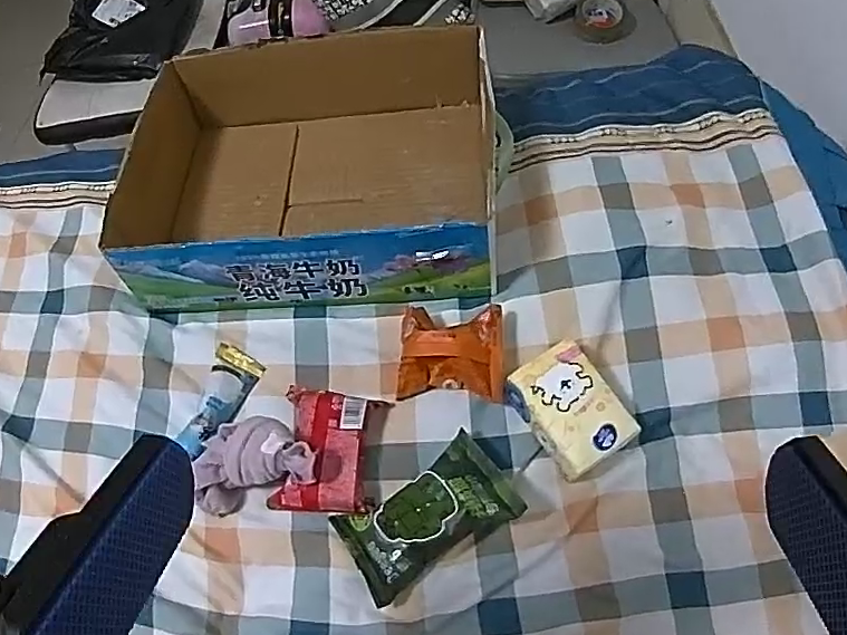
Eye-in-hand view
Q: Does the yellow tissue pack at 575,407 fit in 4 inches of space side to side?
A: Yes.
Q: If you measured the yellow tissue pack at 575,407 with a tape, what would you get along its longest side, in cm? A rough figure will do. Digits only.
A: 10
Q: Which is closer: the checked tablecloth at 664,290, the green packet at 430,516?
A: green packet
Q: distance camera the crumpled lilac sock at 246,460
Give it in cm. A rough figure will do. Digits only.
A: 48
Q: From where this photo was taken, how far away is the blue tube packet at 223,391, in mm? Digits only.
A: 557
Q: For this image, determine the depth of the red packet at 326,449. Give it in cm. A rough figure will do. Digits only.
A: 51
